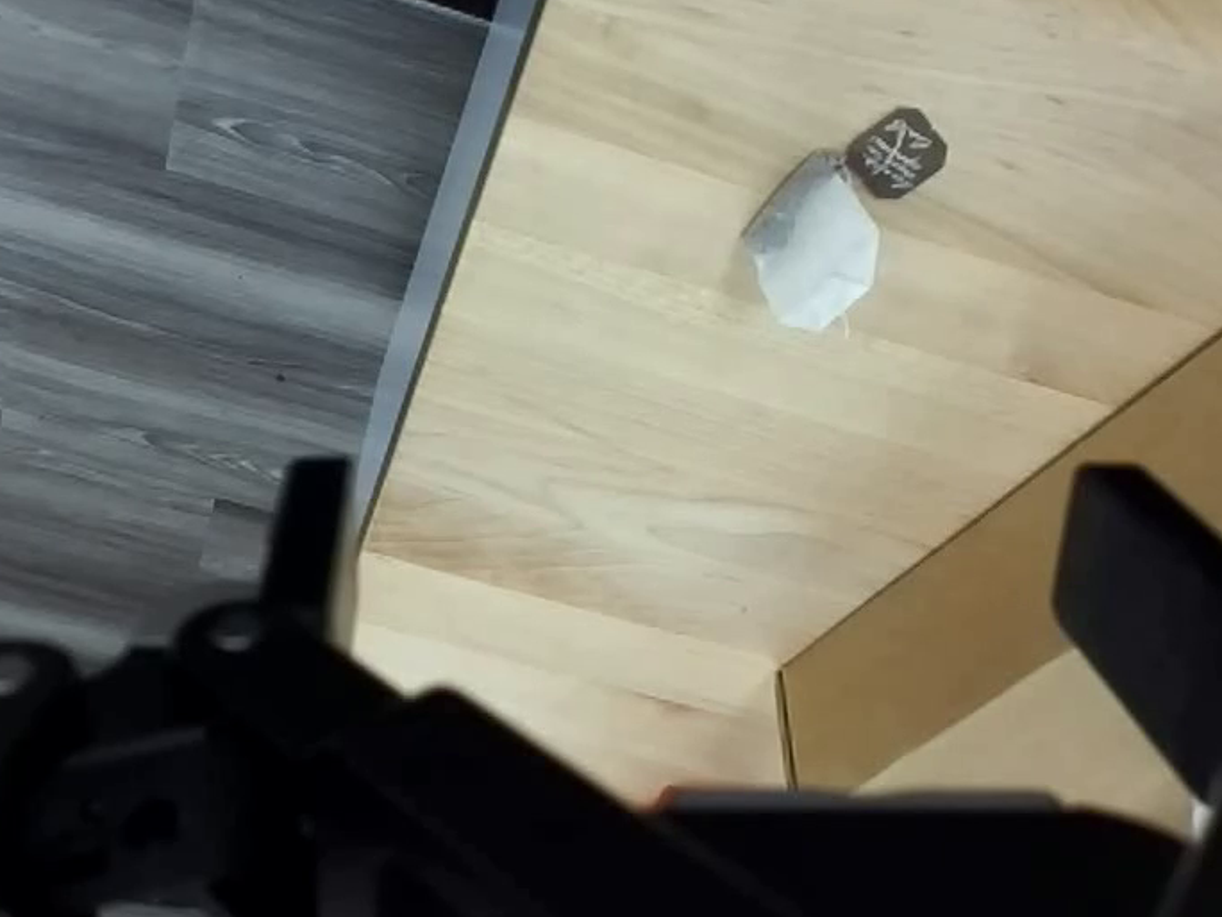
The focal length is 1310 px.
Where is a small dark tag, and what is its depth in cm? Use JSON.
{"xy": [897, 152], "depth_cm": 43.8}
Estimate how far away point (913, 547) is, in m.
0.538
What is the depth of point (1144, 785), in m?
0.486
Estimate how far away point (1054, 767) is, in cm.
48.4
